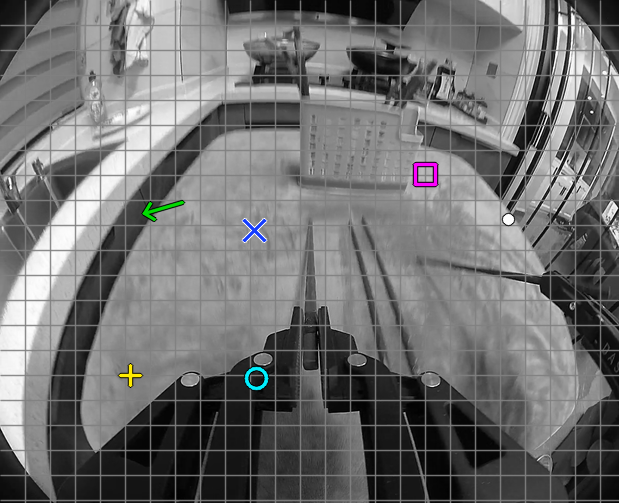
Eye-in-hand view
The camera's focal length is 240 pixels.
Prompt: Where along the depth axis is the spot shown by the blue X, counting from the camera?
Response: About 29.8 cm.

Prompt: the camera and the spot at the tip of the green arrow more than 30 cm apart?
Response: Yep.

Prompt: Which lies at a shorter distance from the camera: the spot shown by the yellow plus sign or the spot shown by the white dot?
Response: The spot shown by the yellow plus sign.

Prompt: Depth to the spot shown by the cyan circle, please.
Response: About 6.8 cm.

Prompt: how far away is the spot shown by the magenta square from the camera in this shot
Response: About 43.7 cm.

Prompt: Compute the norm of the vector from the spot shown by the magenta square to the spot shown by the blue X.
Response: About 36.5 cm.

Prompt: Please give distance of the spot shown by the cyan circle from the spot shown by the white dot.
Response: About 54.8 cm.

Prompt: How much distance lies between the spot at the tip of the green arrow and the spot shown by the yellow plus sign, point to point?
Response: About 30.2 cm.

